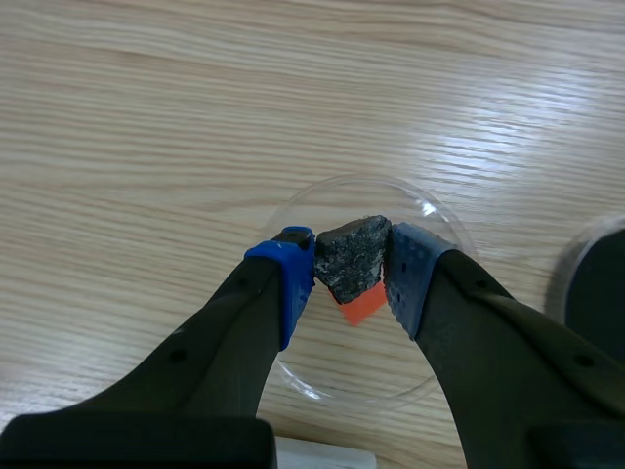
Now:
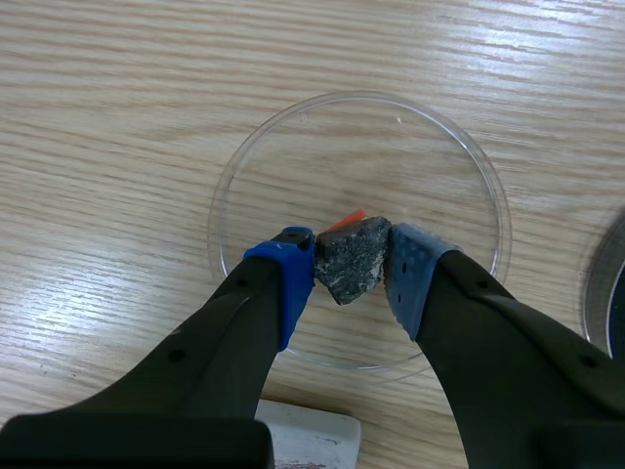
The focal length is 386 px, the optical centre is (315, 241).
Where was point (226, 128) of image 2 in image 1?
[262, 202]
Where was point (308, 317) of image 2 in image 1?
[325, 354]
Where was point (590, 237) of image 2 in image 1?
[541, 279]
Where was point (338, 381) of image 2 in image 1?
[352, 415]
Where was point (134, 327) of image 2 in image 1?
hidden
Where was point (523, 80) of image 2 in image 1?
[476, 168]
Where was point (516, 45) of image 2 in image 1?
[467, 146]
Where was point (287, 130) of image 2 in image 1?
[309, 203]
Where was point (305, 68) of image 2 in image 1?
[322, 161]
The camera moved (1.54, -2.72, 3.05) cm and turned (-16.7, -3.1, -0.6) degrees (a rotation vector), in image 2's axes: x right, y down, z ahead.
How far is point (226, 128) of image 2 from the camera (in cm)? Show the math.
In image 1: (262, 202)
Lens distortion: small
Corrected for the turn = (262, 202) rotated by (16.7, 3.1, 0.6) degrees = (281, 81)
Shift in x = 281 − 226 = 55 px
Pixels from centre = 281 − 315 = -34 px
Depth = (focal length × move right − pixels from centre × move ahead) ÷ shift = (386 × 1.54 − (-34) × 3.05) ÷ 55 = (594.44 − (-103.7)) ÷ 55 = 698.14 ÷ 55 = 12.7 cm
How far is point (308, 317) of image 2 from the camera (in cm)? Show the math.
In image 1: (325, 354)
Lens distortion: small
Corrected for the turn = (325, 354) rotated by (16.7, 3.1, 0.6) degrees = (345, 239)
Shift in y = 239 − 317 = -78 px
Pixels from centre = 239 − 241 = -2 px
Depth = (focal length × move down − pixels from centre × move ahead) ÷ shift = (386 × (-2.72) − (-2) × 3.05) ÷ (-78) = (-1049.92 − (-6.1)) ÷ (-78) = -1043.82 ÷ (-78) = 13.4 cm
